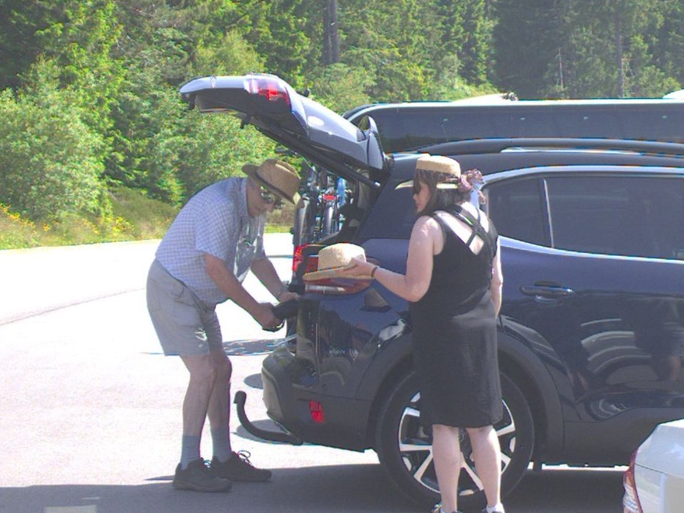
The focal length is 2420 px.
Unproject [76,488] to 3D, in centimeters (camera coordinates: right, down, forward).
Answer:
(-128, 111, 1169)

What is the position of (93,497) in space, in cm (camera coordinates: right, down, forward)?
(-116, 112, 1137)

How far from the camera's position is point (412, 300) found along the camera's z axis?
9911 millimetres

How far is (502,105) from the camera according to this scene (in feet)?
175

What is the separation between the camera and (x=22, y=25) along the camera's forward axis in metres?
80.1

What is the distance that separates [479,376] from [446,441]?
0.99 feet

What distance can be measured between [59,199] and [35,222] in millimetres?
4943

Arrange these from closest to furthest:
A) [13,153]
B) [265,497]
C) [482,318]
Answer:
[482,318], [265,497], [13,153]

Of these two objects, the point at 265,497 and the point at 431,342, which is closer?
the point at 431,342

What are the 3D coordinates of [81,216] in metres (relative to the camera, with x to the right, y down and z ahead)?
(-7.97, -1.24, 74.44)

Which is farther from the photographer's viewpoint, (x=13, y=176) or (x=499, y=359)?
(x=13, y=176)

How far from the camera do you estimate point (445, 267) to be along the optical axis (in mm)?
9903

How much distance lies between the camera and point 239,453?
1184 centimetres

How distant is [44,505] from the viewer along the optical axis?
11095 millimetres

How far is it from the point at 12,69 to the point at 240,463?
6923 centimetres

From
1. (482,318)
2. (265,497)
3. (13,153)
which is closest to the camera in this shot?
(482,318)

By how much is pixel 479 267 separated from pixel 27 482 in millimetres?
3069

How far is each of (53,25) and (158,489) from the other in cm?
6879

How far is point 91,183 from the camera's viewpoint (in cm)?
7263

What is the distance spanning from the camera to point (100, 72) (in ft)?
260

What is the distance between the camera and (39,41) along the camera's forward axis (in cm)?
7990

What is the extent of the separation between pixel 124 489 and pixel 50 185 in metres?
62.2

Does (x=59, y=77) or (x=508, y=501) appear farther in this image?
(x=59, y=77)
